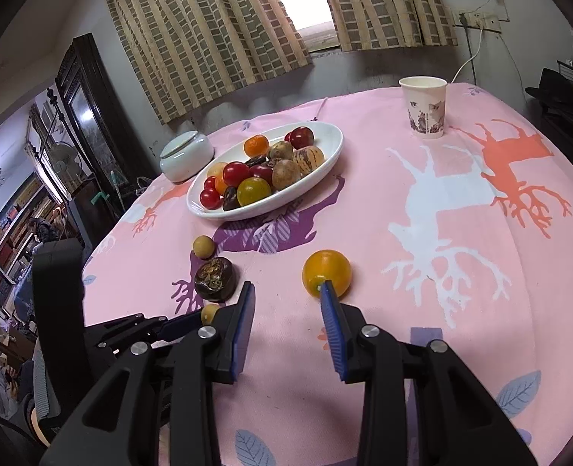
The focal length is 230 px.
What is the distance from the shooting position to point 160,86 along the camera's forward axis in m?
0.99

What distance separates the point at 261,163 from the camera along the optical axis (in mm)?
346

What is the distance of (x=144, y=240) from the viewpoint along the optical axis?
14.47 inches

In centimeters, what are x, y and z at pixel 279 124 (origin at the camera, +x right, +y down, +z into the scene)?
(-1.7, -25.5, 50.5)

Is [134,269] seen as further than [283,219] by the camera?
Yes

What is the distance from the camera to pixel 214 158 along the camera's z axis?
51.7 cm

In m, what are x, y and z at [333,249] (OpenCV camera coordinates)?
(0.043, 0.015, 0.209)

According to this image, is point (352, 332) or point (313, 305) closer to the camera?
point (352, 332)

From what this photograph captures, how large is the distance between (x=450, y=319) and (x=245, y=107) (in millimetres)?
1206

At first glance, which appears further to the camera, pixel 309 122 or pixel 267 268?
pixel 309 122

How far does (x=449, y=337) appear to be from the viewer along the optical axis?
11.6 centimetres

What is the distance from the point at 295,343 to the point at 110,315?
0.29 metres

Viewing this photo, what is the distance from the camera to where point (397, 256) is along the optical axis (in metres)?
0.18

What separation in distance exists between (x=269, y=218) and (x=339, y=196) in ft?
0.28

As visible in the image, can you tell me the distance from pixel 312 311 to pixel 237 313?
9.7cm

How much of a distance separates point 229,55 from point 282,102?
34.7 centimetres

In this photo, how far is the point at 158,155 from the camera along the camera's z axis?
4.699ft

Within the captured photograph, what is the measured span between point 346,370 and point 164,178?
25.05 inches

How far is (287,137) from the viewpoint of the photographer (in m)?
0.38

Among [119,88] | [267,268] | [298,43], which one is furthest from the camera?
[119,88]

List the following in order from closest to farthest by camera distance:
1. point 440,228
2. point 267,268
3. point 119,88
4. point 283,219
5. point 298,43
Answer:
point 440,228 → point 267,268 → point 283,219 → point 298,43 → point 119,88

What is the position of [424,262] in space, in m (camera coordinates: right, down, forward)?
(0.110, 0.024, 0.162)

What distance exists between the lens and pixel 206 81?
0.96 metres
